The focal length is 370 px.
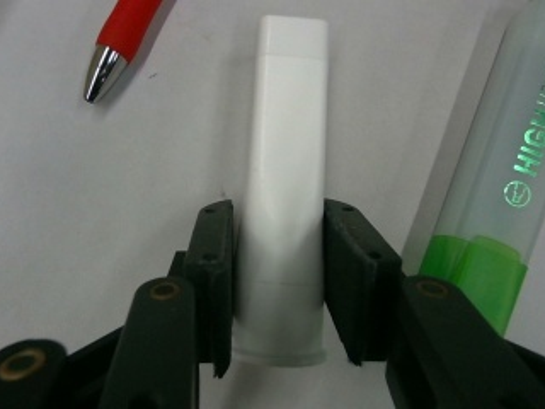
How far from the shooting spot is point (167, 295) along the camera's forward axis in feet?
0.205

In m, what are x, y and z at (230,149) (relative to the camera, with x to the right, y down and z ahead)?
(-0.013, -0.017, 0.116)

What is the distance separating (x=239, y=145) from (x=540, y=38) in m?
0.091

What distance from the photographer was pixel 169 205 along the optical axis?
11.2 centimetres

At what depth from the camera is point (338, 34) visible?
123mm

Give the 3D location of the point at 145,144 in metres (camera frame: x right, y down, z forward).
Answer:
(-0.040, -0.019, 0.114)

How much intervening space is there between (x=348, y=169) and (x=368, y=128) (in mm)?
15

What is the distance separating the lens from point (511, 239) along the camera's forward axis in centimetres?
10.3

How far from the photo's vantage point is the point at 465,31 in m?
0.126

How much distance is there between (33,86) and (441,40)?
0.134 meters

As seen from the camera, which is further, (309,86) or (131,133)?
(131,133)

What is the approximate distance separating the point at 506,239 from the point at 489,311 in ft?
0.064

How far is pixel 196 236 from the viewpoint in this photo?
7.7 cm

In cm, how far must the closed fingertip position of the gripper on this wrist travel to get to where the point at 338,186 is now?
2.3

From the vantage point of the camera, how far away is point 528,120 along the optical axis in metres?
0.107

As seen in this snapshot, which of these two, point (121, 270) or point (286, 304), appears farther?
point (121, 270)

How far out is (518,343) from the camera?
0.115m

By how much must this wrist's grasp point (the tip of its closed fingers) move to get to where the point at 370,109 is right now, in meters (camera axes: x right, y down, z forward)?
(0.030, -0.038, 0.007)

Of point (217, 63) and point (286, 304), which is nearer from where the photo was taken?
point (286, 304)

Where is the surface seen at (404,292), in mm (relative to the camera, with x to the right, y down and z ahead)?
(23, 15, 65)

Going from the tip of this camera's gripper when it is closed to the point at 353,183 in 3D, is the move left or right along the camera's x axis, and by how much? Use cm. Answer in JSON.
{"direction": "right", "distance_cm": 2.4}

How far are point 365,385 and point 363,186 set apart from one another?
0.059 metres

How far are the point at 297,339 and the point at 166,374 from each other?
0.131 feet

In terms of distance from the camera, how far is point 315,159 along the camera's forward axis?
8.7 centimetres

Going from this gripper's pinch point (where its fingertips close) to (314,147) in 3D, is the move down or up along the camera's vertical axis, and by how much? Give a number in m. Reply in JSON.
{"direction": "up", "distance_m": 0.021}
